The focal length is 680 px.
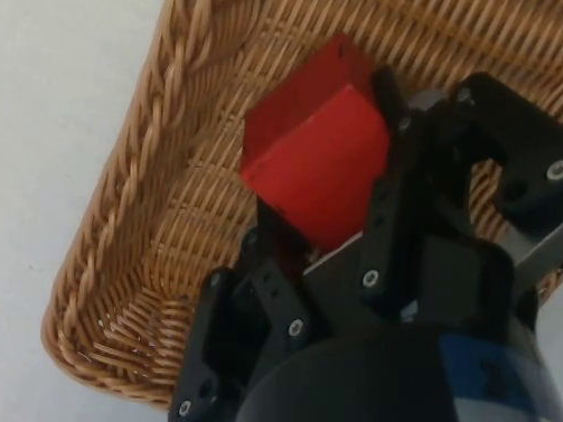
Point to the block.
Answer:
(318, 163)

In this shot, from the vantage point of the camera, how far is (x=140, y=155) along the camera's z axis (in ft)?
0.830

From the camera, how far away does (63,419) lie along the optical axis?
0.422 m

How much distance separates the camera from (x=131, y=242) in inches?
11.97

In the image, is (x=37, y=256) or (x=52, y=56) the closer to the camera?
(x=52, y=56)

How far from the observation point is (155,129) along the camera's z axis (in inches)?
9.70

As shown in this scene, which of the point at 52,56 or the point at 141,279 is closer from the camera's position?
the point at 52,56

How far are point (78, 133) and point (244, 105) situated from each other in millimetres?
80

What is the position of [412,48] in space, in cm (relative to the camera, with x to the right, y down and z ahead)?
(5.3, -6.6, 28.5)

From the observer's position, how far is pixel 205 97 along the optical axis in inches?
10.83

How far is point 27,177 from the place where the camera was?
0.325 metres

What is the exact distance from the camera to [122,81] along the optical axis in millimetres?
300

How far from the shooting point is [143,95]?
0.239 metres

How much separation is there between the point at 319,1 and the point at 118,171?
0.339ft

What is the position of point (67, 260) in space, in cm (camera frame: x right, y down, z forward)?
(-8.8, 2.0, 27.8)

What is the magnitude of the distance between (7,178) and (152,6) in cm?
11.2

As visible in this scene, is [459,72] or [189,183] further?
[189,183]

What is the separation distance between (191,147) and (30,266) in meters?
0.121

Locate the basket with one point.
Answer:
[120,247]
